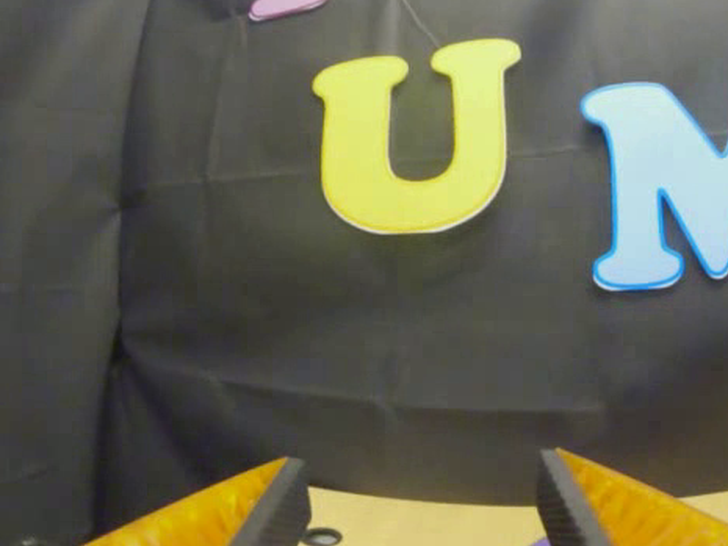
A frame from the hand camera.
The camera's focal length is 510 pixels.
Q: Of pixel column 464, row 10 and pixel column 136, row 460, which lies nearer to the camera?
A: Pixel column 464, row 10 is closer.
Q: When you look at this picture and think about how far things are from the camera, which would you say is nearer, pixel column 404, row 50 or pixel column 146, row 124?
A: The nearer one is pixel column 404, row 50.
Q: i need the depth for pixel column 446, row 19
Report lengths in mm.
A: 775 millimeters, roughly.
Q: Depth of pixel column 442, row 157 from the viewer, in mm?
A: Looks like 760 millimeters.
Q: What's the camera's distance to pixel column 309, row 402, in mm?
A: The depth is 826 millimeters.
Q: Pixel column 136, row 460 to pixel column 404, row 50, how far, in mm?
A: About 1161 millimeters, straight-line.
